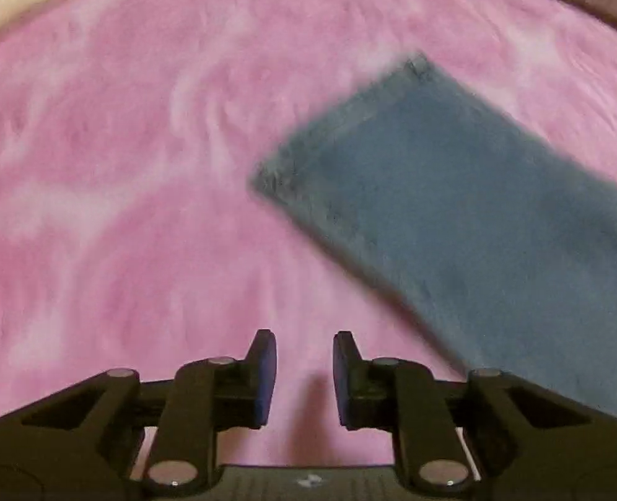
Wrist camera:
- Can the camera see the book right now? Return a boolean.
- false
- What is the depth value of point [194, 91]?
- 246 mm
- How far is the leg hem from where the picture was taken?
- 229 mm
